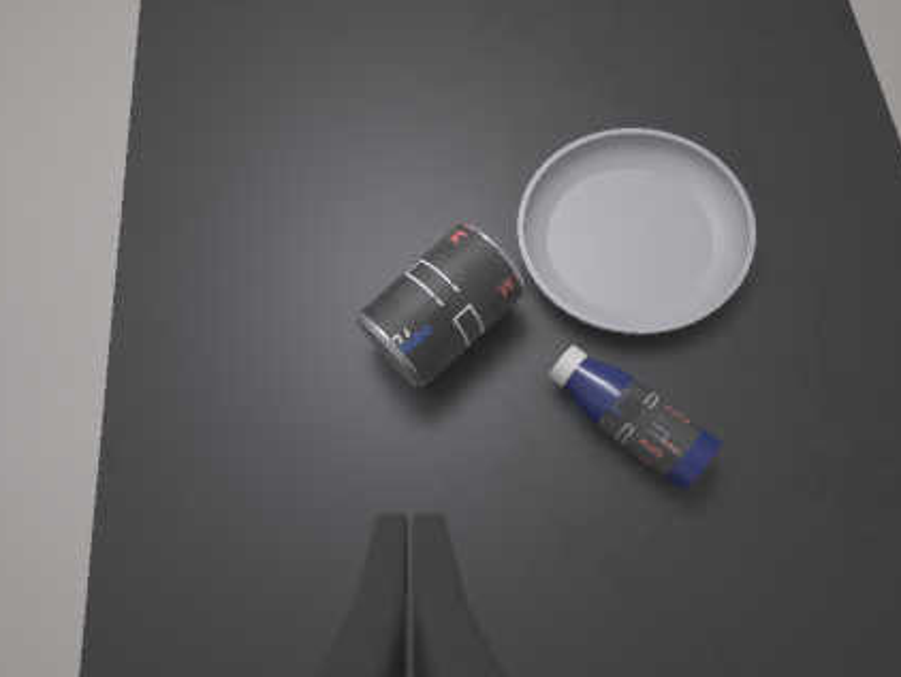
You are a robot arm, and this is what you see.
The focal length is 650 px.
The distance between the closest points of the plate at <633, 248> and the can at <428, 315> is 0.6 in.
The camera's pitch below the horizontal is 70°.
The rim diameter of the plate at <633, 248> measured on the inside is 6.7 in.
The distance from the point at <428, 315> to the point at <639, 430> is 6.5 in.
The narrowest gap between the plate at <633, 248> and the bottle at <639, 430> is 0.8 in.
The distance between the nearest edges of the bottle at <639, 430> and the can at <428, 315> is 2.1 in.
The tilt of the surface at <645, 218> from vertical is 90°.
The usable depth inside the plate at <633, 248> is 0.8 in.
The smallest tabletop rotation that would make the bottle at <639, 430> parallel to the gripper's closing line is 42°.
